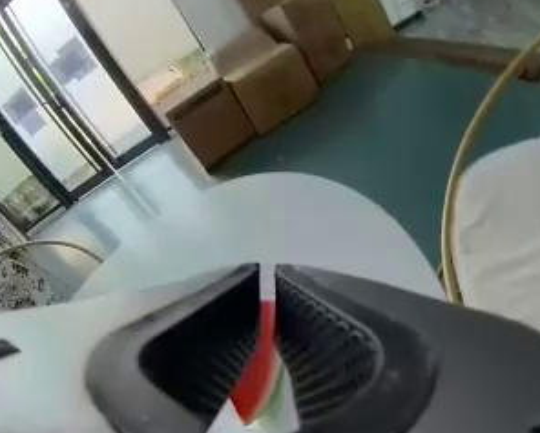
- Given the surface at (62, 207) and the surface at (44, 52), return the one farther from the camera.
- The more distant is the surface at (62, 207).
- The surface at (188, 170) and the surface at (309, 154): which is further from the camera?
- I think the surface at (188, 170).
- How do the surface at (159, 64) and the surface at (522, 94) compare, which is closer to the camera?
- The surface at (522, 94) is in front.
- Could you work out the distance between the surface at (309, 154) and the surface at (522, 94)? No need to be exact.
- Around 114 cm.
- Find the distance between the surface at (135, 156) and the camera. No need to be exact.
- Roughly 286 cm from the viewpoint.
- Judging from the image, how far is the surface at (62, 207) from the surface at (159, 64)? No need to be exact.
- About 204 cm.
